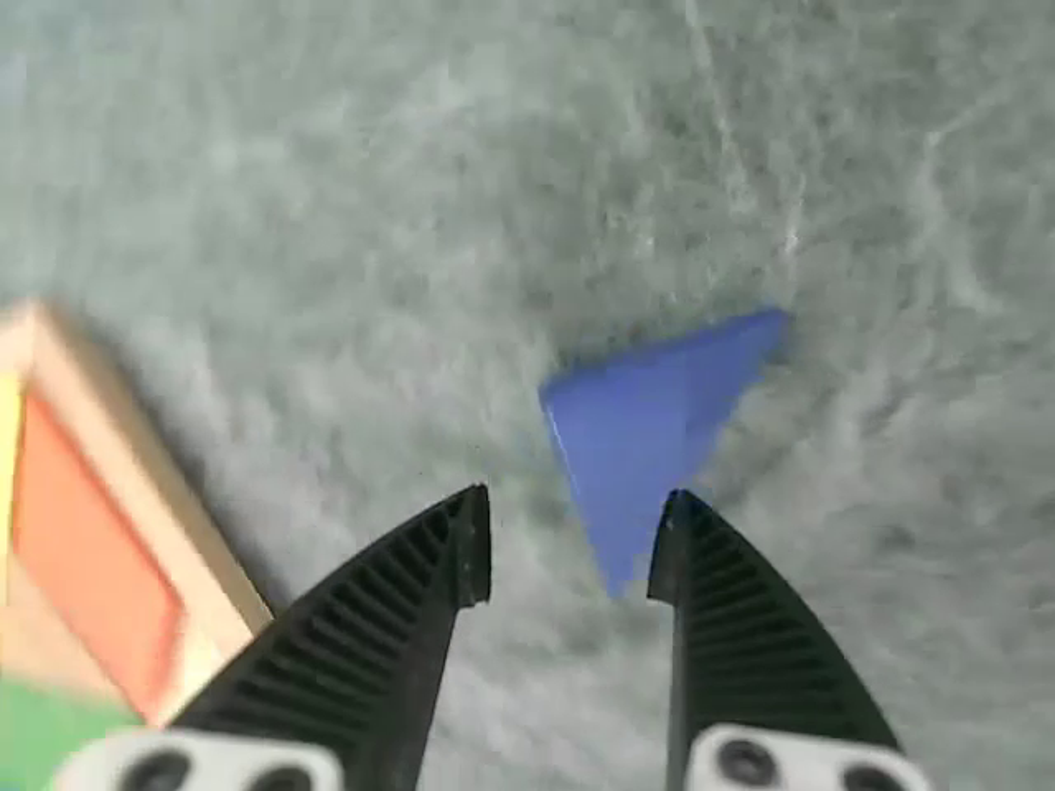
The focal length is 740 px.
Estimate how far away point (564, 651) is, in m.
0.166
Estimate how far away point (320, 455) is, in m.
0.157
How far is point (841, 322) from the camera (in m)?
0.141
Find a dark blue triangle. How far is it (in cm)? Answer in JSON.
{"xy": [656, 412], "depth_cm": 14.6}
